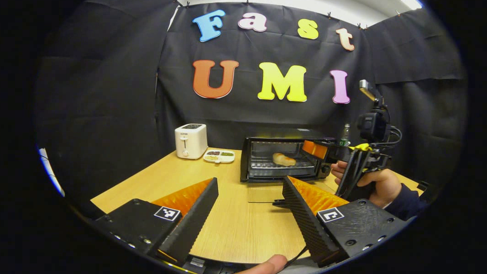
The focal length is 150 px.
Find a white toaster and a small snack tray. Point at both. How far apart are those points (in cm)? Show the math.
White toaster: at (191, 140), depth ≈ 58.7 cm
Small snack tray: at (219, 156), depth ≈ 65.0 cm
Gap in the image plane ≈ 14.3 cm
Depth gap = 65.0 - 58.7 = 6.3 cm
Total distance = sqrt(gap in the image plane^2 + depth gap^2) = sqrt(14.3^2 + 6.3^2) = 15.6 cm
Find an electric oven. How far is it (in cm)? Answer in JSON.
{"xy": [283, 159], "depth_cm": 48.4}
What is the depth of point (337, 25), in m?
0.888
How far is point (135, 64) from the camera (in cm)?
59.9
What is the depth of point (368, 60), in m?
0.858
